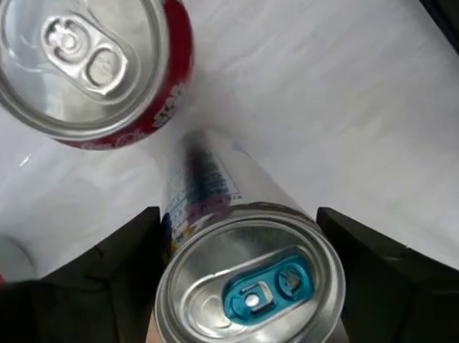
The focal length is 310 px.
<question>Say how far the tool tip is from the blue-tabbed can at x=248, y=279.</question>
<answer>Distance is 1.2 in.</answer>
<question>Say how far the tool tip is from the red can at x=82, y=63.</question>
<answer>Distance is 2.8 in.</answer>
